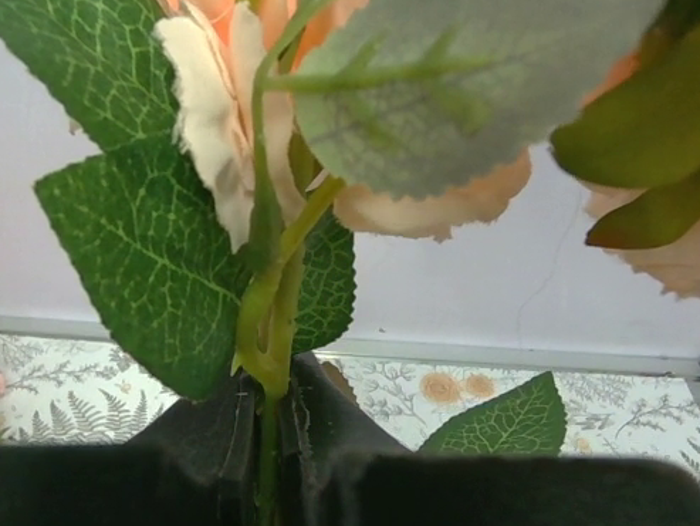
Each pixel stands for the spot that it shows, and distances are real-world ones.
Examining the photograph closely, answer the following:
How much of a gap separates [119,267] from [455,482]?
50 millimetres

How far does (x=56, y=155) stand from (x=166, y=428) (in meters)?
0.509

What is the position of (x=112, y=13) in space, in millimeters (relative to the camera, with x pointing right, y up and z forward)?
(-29, 31, 73)

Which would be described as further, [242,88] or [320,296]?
[320,296]

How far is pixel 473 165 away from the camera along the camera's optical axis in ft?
0.226

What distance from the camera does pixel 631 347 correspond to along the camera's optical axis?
27.43 inches

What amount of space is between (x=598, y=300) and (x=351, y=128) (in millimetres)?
633

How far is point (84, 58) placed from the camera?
70mm

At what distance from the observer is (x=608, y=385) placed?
0.655 m

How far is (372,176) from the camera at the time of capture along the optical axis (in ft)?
0.241

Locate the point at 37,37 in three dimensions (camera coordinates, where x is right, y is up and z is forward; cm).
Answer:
(-3.6, 2.6, 6.7)

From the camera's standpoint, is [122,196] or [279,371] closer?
[122,196]

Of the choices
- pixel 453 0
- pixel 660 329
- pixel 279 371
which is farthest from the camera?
pixel 660 329

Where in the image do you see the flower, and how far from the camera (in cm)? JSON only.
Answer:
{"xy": [161, 259], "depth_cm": 7.6}

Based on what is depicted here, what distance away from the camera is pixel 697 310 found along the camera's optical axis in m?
0.663

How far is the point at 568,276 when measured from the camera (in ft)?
2.066

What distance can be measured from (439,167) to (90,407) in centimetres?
58.9

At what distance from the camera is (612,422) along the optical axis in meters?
0.621
